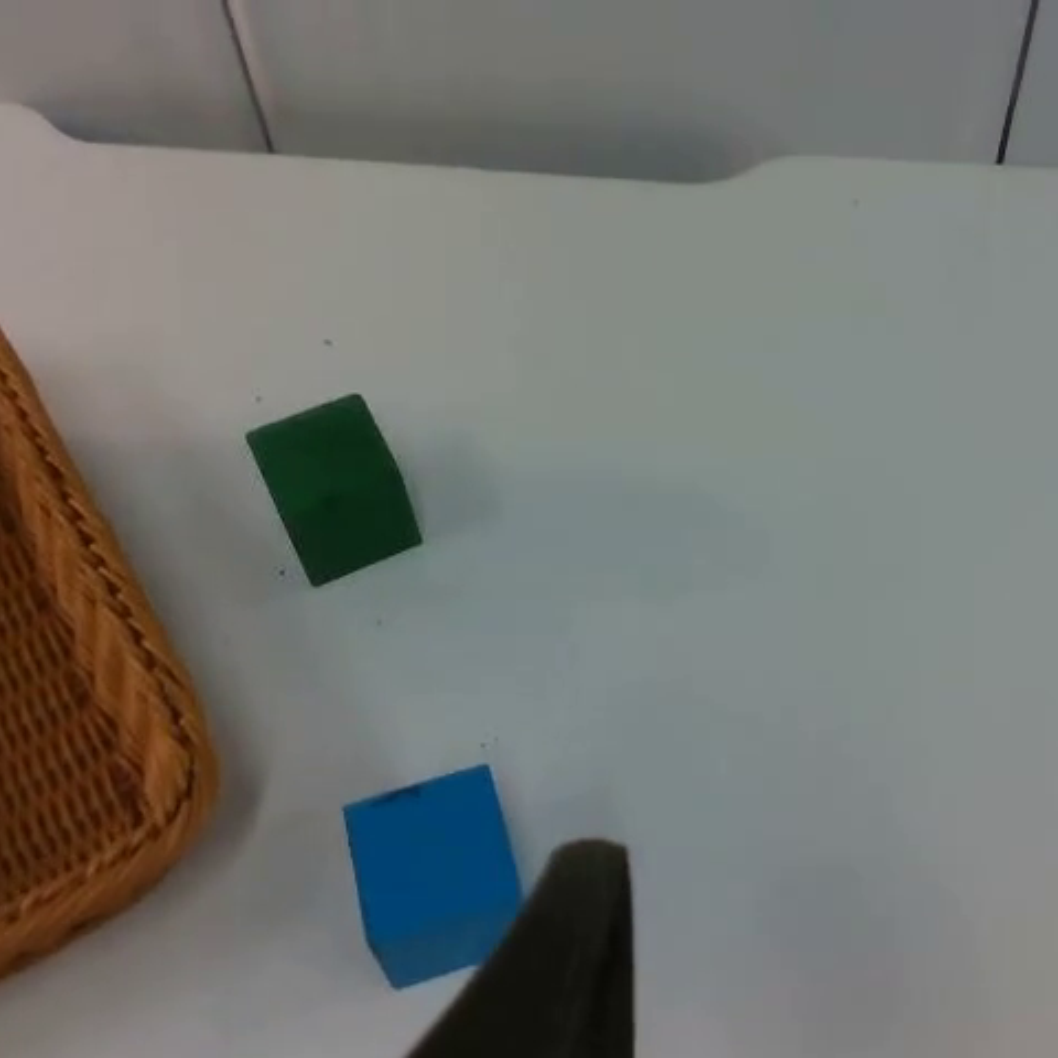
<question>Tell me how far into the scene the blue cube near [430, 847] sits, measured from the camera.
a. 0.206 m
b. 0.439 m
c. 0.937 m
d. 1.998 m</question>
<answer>b</answer>
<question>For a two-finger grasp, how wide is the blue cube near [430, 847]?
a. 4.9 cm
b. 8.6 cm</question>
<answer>a</answer>
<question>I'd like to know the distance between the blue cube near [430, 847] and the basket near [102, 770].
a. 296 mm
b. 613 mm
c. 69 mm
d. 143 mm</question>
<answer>d</answer>
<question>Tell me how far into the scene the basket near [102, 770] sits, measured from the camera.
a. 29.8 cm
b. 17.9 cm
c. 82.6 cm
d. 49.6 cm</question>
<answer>d</answer>
